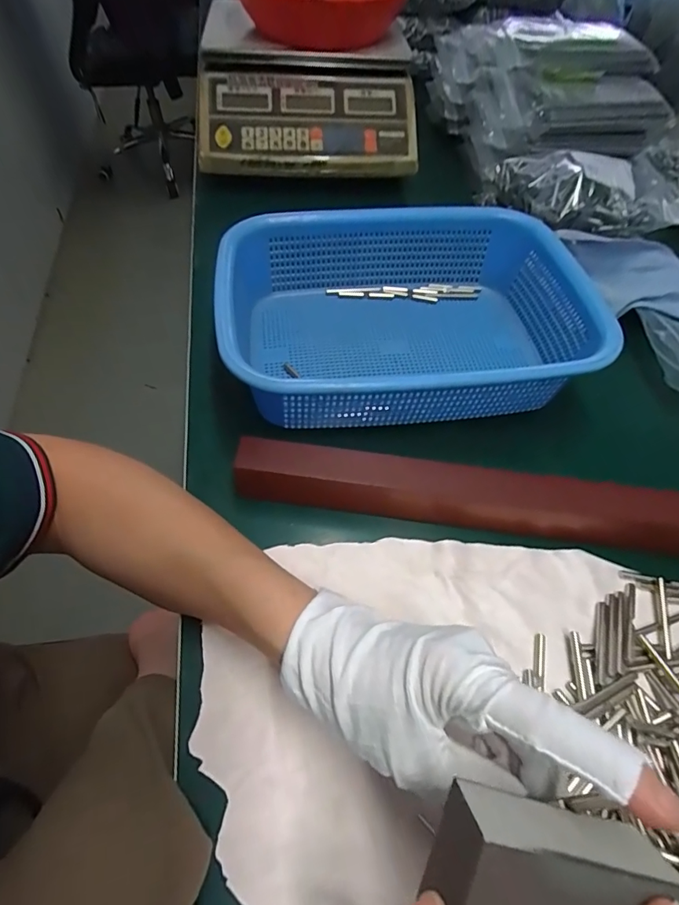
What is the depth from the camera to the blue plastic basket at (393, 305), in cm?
37.7
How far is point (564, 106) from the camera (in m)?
0.526
